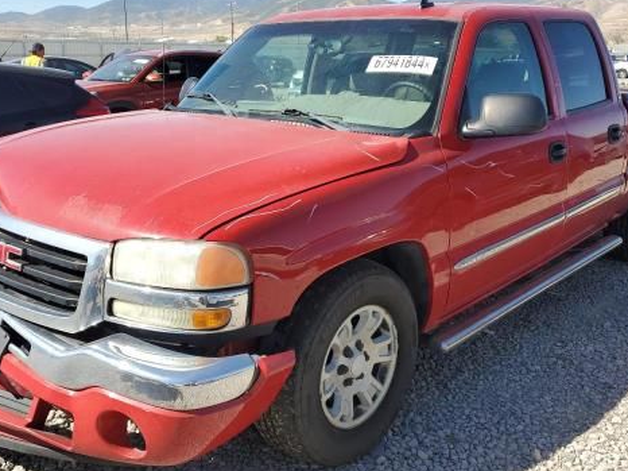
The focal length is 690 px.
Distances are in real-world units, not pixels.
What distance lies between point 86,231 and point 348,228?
935mm

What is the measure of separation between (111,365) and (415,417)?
167 cm

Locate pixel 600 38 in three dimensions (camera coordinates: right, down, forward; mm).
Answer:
(1978, -1359, 4800)

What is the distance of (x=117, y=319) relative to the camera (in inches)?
89.6

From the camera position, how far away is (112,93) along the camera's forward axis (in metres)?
10.4

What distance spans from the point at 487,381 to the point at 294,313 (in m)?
1.63

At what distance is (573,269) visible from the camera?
439 centimetres

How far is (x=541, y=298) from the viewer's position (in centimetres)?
498

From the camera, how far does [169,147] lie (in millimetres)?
2860

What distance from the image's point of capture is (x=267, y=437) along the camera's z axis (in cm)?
274

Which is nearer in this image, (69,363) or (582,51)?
(69,363)

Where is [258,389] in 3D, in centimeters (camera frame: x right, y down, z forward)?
(-19, 51, 230)

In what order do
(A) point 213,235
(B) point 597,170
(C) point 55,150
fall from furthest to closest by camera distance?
(B) point 597,170 → (C) point 55,150 → (A) point 213,235

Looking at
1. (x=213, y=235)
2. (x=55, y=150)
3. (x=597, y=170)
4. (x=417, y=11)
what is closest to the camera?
(x=213, y=235)

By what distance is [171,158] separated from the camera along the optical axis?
2712 mm

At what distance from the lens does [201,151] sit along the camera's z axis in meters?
2.78

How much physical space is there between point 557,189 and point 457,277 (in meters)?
1.08

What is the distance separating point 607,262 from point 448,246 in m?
3.29

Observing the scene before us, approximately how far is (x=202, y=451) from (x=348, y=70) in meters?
2.04

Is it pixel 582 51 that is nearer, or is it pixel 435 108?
pixel 435 108

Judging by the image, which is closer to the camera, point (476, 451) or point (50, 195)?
point (50, 195)

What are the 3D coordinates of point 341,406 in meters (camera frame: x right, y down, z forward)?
(0.11, 0.71, 2.84)

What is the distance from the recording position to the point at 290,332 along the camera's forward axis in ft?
8.24
